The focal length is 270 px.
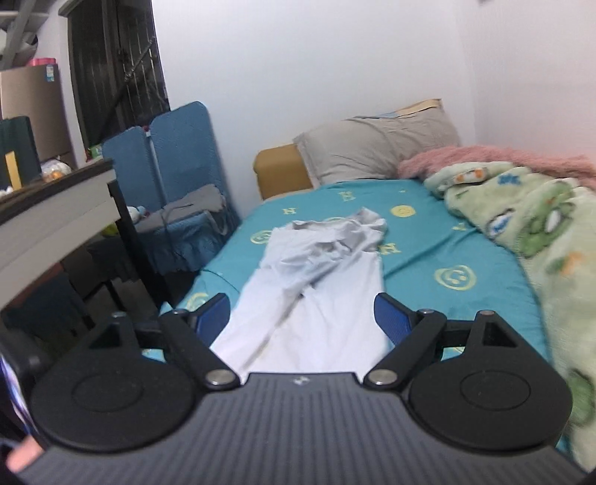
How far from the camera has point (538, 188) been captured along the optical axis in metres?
0.428

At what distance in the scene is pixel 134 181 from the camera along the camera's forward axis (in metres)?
1.348

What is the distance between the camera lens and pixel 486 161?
0.650 m

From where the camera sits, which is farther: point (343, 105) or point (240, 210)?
point (240, 210)

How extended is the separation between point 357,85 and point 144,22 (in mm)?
1384

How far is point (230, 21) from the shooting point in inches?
41.16

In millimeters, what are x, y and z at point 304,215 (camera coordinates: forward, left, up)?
(871, -6, 43)

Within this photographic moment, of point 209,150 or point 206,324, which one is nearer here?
point 206,324

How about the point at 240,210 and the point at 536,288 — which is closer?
the point at 536,288

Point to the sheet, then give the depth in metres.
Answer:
(447, 254), 0.528 metres

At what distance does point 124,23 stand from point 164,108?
80.6cm

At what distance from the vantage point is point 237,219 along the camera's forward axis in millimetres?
1450

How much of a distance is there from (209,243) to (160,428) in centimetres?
111.9

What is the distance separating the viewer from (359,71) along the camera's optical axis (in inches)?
43.19

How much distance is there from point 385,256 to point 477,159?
42.9cm

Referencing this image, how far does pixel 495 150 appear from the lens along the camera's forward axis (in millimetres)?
658

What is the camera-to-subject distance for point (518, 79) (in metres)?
0.653

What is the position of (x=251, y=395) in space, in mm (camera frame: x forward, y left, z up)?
(49, 11, -34)

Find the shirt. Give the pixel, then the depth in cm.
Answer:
(317, 276), 50.0 cm
